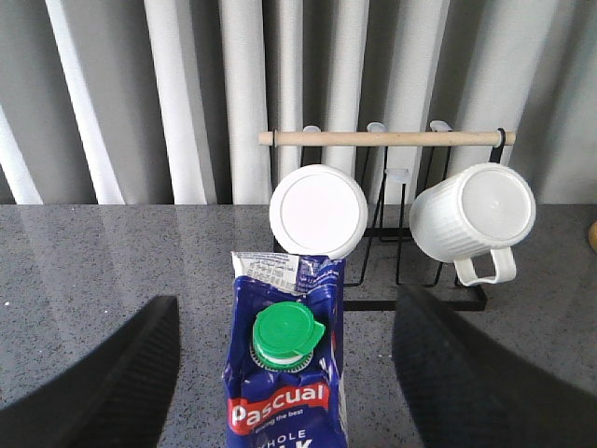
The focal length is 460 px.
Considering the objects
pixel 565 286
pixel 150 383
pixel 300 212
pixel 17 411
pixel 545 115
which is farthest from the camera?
pixel 545 115

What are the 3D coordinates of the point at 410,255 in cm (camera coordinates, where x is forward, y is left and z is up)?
(56.1, -13.7, -6.3)

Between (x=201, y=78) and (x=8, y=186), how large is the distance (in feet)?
1.090

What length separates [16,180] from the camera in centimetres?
62.7

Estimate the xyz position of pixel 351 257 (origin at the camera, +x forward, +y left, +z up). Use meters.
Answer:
(0.559, -0.064, -0.066)

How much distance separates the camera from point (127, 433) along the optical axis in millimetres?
79

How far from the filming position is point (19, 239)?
0.583m

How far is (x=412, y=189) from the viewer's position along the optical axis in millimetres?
636

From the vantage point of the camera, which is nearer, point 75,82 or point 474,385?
point 474,385

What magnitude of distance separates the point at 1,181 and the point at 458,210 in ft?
2.019

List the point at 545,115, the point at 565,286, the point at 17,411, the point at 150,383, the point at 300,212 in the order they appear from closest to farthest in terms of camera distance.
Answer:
the point at 17,411 < the point at 150,383 < the point at 300,212 < the point at 565,286 < the point at 545,115

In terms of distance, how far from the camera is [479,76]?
56.1cm

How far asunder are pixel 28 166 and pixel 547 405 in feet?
2.209

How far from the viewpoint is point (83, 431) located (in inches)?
2.51

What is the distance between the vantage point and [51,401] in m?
0.069

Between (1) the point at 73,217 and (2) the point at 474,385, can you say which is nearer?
(2) the point at 474,385

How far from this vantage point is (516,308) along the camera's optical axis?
50.0 centimetres

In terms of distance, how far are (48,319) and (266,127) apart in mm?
324

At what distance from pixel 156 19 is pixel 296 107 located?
0.598 feet

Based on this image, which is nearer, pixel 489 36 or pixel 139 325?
pixel 139 325

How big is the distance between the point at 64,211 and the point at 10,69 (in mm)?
192

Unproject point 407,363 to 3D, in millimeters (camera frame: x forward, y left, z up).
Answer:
(106, -25, -37)

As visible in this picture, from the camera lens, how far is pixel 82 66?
52.9 centimetres
